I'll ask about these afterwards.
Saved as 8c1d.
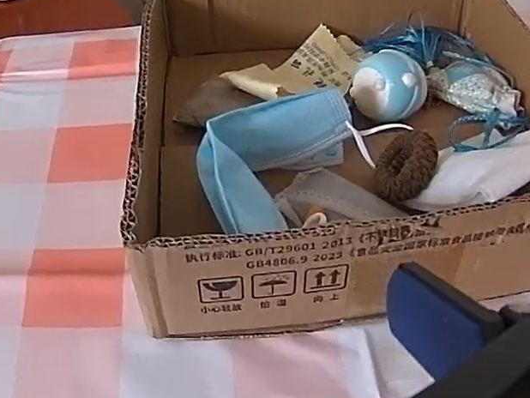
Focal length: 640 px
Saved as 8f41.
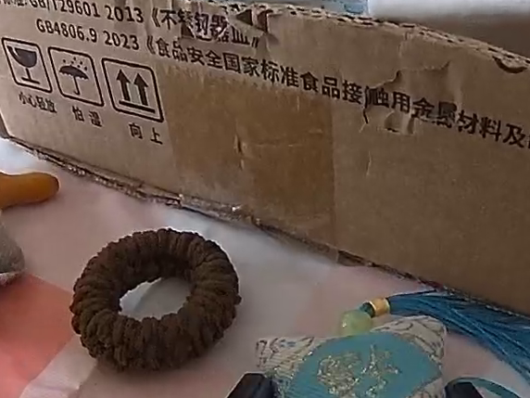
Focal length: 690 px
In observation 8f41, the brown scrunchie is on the left.
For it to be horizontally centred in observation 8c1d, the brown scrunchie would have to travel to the left.
